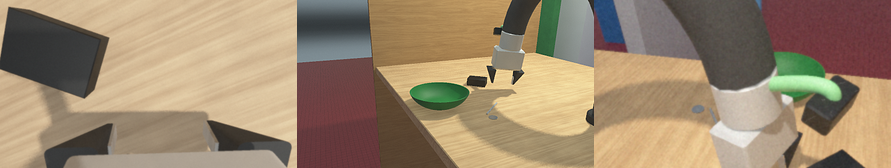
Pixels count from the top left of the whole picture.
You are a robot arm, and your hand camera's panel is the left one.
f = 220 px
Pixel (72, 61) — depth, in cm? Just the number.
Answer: 14.4
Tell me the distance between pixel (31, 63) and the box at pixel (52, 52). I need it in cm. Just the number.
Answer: 1.7
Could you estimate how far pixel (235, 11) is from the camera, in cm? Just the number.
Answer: 15.4
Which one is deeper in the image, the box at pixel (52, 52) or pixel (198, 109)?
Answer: pixel (198, 109)
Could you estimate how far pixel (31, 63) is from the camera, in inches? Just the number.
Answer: 5.8
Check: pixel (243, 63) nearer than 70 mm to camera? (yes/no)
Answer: no
